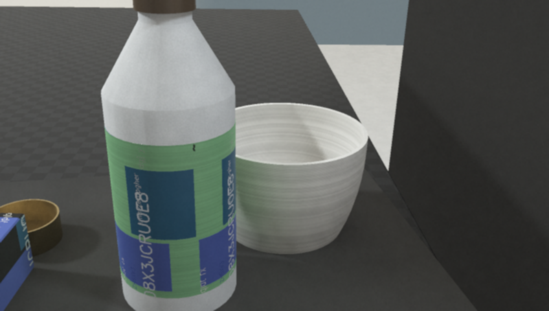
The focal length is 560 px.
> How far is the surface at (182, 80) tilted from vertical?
31°
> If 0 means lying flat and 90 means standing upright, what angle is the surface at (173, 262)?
90°
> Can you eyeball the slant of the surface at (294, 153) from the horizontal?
79°
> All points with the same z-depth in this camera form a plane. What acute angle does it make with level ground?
65°
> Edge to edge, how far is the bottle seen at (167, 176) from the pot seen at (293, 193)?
8 mm
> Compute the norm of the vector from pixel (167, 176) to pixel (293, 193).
91 mm
